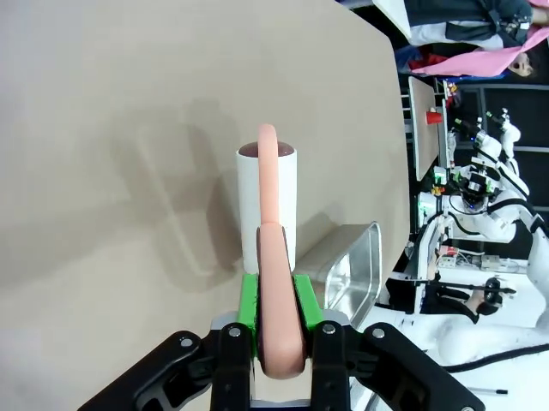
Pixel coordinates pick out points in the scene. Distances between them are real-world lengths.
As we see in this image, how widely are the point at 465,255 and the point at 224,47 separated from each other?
4609mm

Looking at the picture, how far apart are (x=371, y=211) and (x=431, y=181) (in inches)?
65.65

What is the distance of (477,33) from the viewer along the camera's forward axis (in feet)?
3.705

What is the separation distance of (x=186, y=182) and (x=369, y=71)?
1.612ft

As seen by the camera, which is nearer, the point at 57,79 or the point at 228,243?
the point at 57,79

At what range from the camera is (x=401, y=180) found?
2.508ft

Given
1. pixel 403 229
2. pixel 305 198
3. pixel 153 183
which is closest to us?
pixel 153 183

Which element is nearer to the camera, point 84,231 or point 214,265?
point 84,231

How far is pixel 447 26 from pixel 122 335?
173.5 cm

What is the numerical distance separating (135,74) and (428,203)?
6.188ft

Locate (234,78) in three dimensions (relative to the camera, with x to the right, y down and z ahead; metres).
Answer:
(-0.035, -0.118, 0.260)

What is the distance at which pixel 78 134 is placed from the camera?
0.154 m

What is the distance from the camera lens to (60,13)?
0.424 feet

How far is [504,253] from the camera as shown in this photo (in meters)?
3.672

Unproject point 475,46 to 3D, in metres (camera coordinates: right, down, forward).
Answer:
(1.062, -0.863, 1.232)

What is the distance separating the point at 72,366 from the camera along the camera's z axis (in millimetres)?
146

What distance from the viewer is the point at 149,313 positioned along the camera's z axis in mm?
198

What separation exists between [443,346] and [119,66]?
0.862 metres

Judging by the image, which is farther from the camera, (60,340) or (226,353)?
(60,340)

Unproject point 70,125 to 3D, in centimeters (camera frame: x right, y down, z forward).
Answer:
(-11.7, -4.9, 14.9)

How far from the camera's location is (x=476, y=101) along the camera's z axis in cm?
348.2

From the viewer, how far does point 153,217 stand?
20.1 centimetres

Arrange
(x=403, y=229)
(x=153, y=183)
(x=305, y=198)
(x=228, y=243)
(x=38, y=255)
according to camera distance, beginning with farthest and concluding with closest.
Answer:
1. (x=403, y=229)
2. (x=305, y=198)
3. (x=228, y=243)
4. (x=153, y=183)
5. (x=38, y=255)
